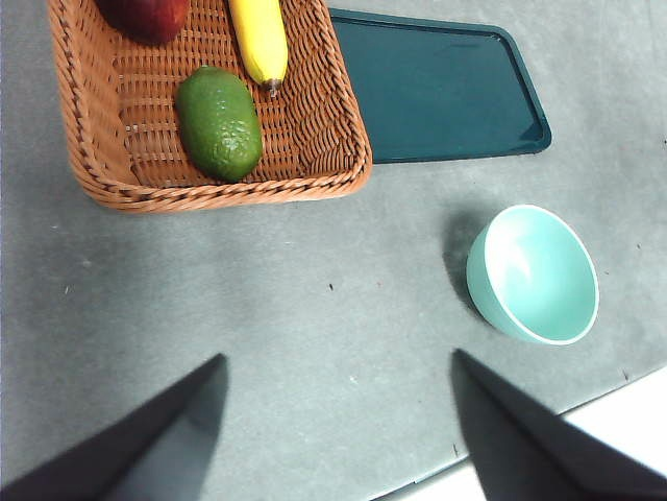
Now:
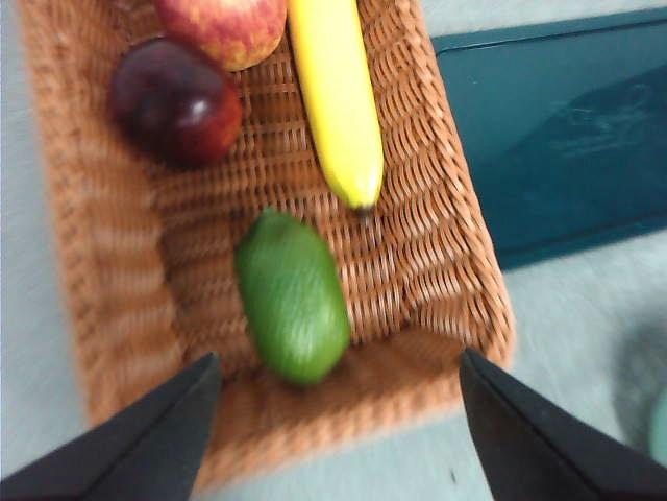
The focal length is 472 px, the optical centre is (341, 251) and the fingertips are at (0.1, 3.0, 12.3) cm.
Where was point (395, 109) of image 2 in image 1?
[296, 29]
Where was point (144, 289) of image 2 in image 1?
[107, 106]
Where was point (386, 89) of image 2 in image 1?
[290, 19]
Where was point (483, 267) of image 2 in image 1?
[353, 118]
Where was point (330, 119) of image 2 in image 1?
[251, 22]
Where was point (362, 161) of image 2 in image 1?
[273, 50]
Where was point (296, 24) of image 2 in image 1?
out of view
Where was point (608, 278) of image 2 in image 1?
[440, 179]
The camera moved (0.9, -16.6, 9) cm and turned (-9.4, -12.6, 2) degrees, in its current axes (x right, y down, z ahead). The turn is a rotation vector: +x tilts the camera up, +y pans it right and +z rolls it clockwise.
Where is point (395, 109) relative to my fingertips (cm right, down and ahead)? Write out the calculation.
Match in image 1: (296, 29)
Lens distortion: small
Without the rotation = (296, 29) rotated by (9.4, 12.6, -2) degrees = (391, -75)
Shift in y = -75 - 109 = -184 px
Pixels from centre = -75 - 251 = -326 px
Depth = (focal length × move down - pixels from centre × move ahead) / shift = (472 × (-16.6) - (-326) × 9) / (-184) = (-7835.2 - (-2934)) / (-184) = -4901.2 / (-184) = 26.6 cm
Right of the camera = (x - centre x) × depth / focal length = (395 - 341) × 26.6 / 472 = 3.0 cm
Down from the camera = (y - centre y) × depth / focal length = (109 - 251) × 26.6 / 472 = -8.0 cm
From the fingertips = (right, down, depth) - fingertips = (3.0, -8.0, 26.6) - (0.1, 3.0, 12.3) = (2.9, -11.0, 14.3) cm
If I closed now, would that point be between the fingertips? no
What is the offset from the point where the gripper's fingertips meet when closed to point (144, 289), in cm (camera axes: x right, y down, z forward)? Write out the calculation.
Match in image 1: (107, 106)
Lens distortion: small
Without the rotation = (107, 106) rotated by (9.4, 12.6, -2) degrees = (209, 39)
Shift in y = 39 - 289 = -250 px
Pixels from centre = 39 - 251 = -212 px
Depth = (focal length × move down - pixels from centre × move ahead) / shift = (472 × (-16.6) - (-212) × 9) / (-250) = (-7835.2 - (-1908)) / (-250) = -5927.2 / (-250) = 23.7 cm
Right of the camera = (x - centre x) × depth / focal length = (144 - 341) × 23.7 / 472 = -9.9 cm
Down from the camera = (y - centre y) × depth / focal length = (289 - 251) × 23.7 / 472 = 1.9 cm
From the fingertips = (right, down, depth) - fingertips = (-9.9, 1.9, 23.7) - (0.1, 3.0, 12.3) = (-10.0, -1.1, 11.4) cm
If I closed now, would that point be between the fingertips? no
